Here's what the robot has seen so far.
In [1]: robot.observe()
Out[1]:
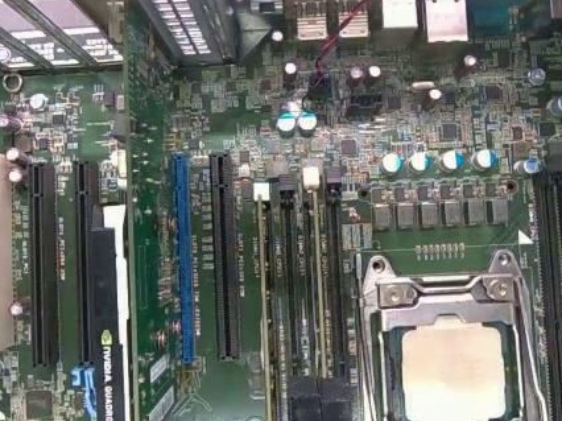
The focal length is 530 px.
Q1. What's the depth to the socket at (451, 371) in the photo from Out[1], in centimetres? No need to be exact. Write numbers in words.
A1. twenty-two centimetres

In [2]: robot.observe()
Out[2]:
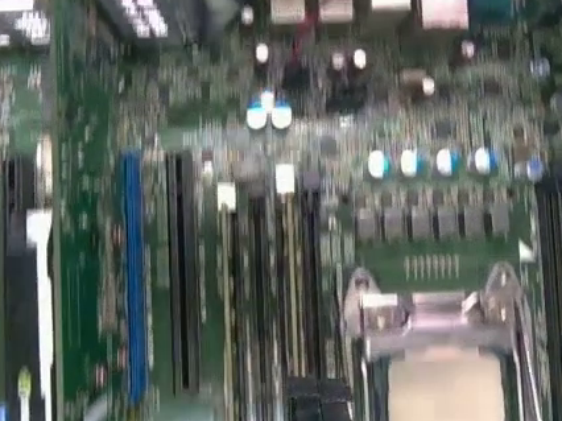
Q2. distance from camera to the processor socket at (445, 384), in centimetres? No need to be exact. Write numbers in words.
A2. nineteen centimetres

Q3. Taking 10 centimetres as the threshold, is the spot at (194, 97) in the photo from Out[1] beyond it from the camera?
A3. yes

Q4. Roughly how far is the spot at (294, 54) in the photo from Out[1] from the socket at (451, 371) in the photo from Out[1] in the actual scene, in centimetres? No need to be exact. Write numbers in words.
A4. sixteen centimetres

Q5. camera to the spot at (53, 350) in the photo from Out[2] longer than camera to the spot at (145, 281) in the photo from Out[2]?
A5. no

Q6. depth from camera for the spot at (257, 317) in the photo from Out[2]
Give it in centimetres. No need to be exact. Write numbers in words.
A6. twenty centimetres

